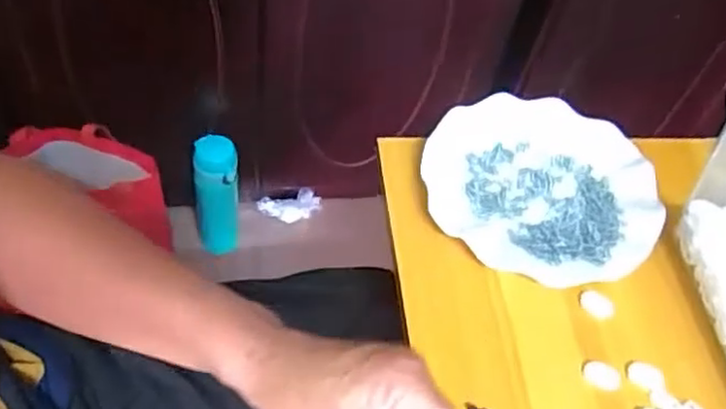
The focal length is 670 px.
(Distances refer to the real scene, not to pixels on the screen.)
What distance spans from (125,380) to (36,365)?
6.5 cm

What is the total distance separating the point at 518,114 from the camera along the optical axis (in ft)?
1.982

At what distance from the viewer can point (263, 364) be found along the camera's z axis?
34.6 cm

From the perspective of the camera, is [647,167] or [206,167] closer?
[647,167]

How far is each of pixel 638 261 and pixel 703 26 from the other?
0.487 meters

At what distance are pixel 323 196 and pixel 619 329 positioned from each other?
27.93 inches

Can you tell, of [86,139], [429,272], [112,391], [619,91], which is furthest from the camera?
[619,91]

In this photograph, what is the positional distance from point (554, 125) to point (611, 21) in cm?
34.4

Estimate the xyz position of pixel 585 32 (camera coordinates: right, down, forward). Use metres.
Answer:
(0.277, -0.218, 0.886)

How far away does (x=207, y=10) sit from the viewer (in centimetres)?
79.2

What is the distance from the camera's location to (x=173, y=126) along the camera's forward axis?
0.905 meters

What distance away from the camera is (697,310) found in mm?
523

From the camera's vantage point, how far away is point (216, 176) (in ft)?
3.004

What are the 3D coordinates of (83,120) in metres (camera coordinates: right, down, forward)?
(-0.376, -0.112, 0.861)

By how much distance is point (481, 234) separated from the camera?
0.531 metres

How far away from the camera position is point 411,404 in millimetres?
331

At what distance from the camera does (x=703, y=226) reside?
51.9 centimetres

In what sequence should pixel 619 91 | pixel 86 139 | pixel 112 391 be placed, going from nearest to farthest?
pixel 112 391 < pixel 86 139 < pixel 619 91

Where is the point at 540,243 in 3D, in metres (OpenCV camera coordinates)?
(0.133, 0.030, 0.530)

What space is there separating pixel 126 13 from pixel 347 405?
0.612 meters

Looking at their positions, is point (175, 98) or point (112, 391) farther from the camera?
point (175, 98)

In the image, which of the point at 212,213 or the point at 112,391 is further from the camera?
the point at 212,213

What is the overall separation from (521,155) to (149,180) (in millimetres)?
504
